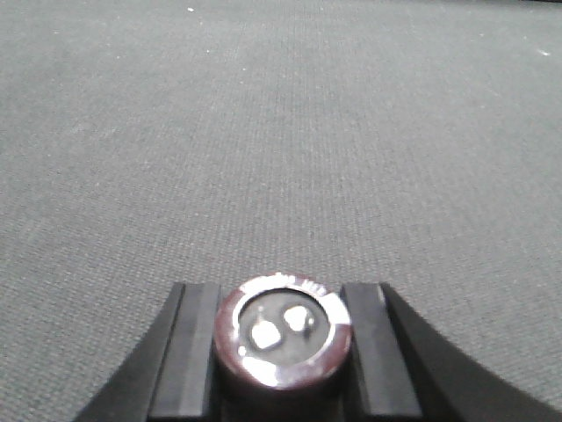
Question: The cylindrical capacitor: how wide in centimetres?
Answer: 2.8 cm

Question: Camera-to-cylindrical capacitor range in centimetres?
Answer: 8.8 cm

